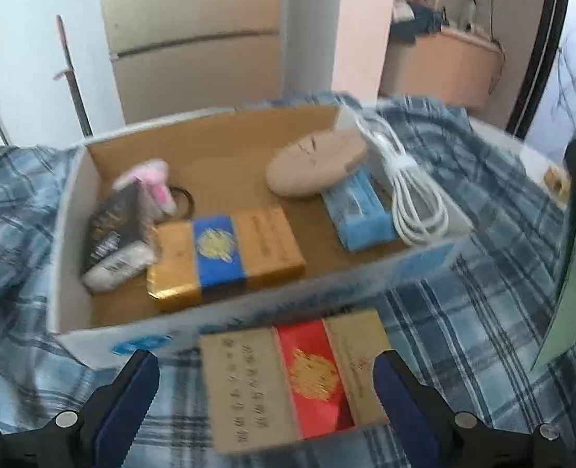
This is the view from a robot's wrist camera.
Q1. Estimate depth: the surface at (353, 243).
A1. Estimated at 7.8 in.

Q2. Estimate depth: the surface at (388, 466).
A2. Estimated at 4.6 in.

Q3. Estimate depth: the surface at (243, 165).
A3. Estimated at 10.7 in.

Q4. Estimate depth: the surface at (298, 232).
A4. Estimated at 8.6 in.

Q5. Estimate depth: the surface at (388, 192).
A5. Estimated at 10.0 in.

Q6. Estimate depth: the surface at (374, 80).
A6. Estimated at 48.1 in.

